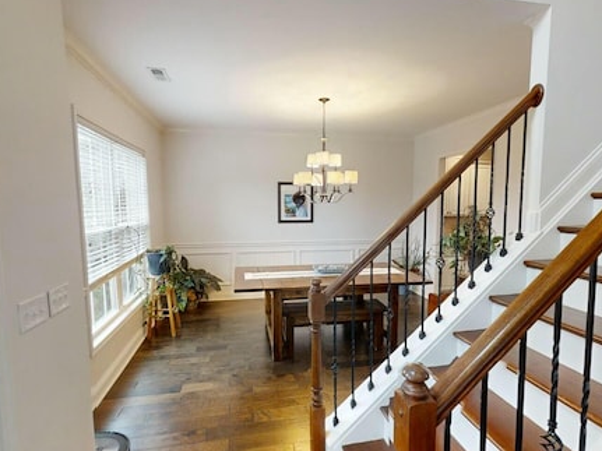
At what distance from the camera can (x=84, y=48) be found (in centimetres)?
252

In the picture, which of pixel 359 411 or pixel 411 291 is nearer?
pixel 359 411

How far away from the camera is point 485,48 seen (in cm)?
259

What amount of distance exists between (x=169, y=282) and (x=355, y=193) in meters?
3.20

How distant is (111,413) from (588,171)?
3.52 metres

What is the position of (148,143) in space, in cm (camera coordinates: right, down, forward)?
(-190, -103, 454)

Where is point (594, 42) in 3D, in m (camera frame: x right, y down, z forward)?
(1.71, -1.06, 2.11)

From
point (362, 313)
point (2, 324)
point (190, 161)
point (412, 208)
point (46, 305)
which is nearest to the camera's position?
point (2, 324)

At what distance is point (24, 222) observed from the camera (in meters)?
1.33

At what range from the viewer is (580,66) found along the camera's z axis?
210 centimetres

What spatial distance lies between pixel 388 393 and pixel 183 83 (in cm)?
295

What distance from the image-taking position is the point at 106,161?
3.27 metres

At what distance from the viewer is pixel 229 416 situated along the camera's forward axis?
2505 millimetres

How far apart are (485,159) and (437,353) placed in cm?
457

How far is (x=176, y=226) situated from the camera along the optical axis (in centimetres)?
539

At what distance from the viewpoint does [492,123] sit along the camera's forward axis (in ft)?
13.9

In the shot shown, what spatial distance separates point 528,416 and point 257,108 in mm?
3667

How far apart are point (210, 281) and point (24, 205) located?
381 cm

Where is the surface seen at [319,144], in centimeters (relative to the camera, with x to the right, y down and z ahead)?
(29, -127, 569)

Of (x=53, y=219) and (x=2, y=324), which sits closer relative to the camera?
(x=2, y=324)

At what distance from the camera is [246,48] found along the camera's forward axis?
254 centimetres

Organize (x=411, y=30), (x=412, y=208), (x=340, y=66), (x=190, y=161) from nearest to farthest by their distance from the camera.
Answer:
1. (x=412, y=208)
2. (x=411, y=30)
3. (x=340, y=66)
4. (x=190, y=161)
